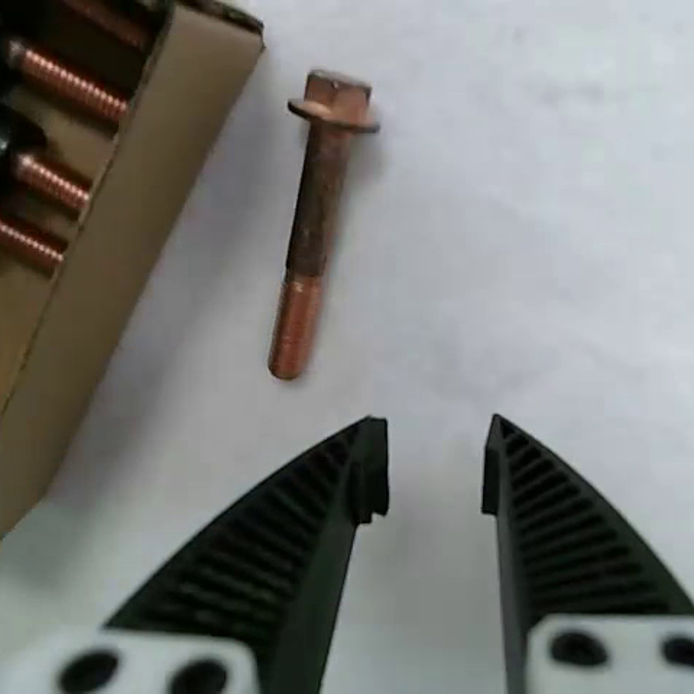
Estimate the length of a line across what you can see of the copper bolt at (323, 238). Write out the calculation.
Physical size ~ 7.0 cm
Opposite edges: (316, 337), (336, 74)
Apparent size = sqrt((336 - 316)**2 + (337 - 74)**2) = 264 px
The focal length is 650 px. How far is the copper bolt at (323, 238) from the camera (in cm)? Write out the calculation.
Depth = focal length * physical size / apparent size = 650 * 7.0 / 264 = 17.2 cm
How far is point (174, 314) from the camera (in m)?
0.189
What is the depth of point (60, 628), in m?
0.224
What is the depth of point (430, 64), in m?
0.165
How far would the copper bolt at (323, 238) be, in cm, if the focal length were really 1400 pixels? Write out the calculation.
Depth = focal length * physical size / apparent size = 1400 * 7.0 / 264 = 37.1 cm
